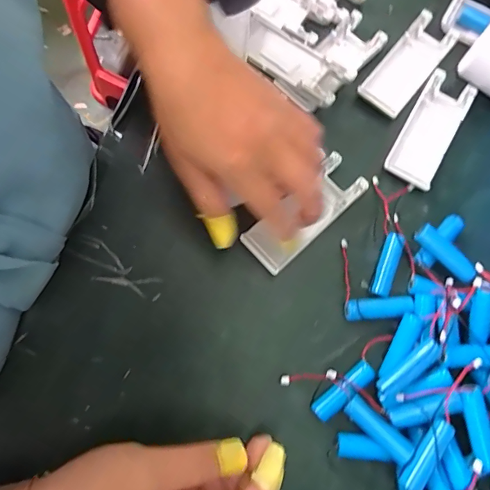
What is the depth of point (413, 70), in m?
0.36
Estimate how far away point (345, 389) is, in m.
0.29
